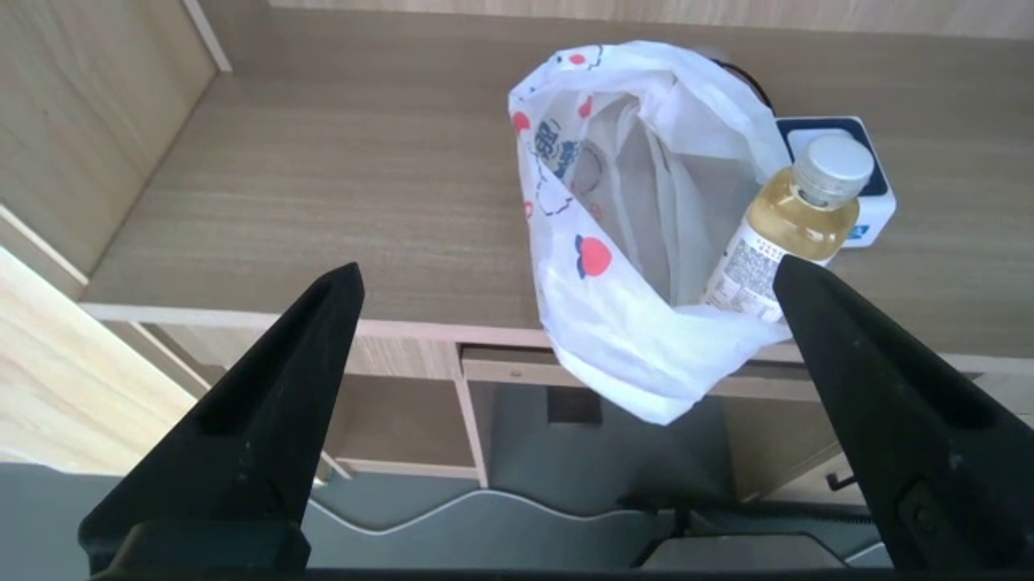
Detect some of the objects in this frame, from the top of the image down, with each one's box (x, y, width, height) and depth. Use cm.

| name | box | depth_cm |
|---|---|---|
| white plastic bag | [509, 42, 281, 382] | 53.0 |
| bottle with white cap | [701, 136, 173, 187] | 31.6 |

